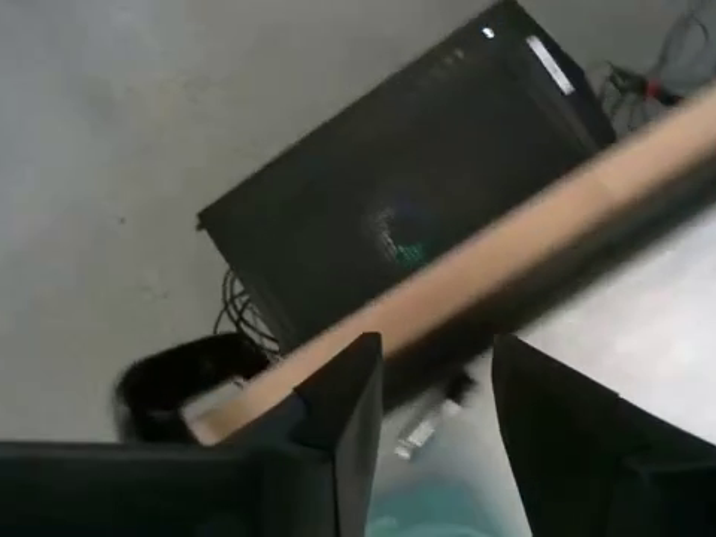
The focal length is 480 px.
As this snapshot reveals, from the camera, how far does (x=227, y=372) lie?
0.749ft

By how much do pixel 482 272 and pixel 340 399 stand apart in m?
0.128

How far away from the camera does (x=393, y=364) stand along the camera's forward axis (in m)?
0.191

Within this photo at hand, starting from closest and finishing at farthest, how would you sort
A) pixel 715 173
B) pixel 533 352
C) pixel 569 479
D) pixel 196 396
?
pixel 569 479 → pixel 533 352 → pixel 715 173 → pixel 196 396

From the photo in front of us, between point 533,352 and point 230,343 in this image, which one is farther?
point 230,343

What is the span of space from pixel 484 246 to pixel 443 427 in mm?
77

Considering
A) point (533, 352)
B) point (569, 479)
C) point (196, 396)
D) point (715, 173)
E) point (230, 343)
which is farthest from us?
point (230, 343)

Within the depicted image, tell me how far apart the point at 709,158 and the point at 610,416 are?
0.162 m

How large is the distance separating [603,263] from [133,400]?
0.620ft

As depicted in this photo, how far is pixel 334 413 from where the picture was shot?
0.069 meters

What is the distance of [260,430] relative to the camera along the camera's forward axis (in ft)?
0.212

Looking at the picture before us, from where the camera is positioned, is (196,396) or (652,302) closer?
(652,302)

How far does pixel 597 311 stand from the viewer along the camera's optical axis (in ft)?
0.631

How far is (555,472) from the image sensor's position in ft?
0.233

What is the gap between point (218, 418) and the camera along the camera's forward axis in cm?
20.5

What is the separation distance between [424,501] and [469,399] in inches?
1.86

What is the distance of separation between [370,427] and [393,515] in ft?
0.445

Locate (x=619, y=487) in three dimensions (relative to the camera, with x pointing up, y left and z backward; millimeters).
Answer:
(-25, -30, -54)

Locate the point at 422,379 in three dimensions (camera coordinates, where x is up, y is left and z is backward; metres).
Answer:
(-0.045, -0.026, -0.193)

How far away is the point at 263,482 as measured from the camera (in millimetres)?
38

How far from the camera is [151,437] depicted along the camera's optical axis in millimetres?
181

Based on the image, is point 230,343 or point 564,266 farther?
point 230,343

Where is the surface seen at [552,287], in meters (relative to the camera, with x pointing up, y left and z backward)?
(-0.007, -0.077, -0.186)
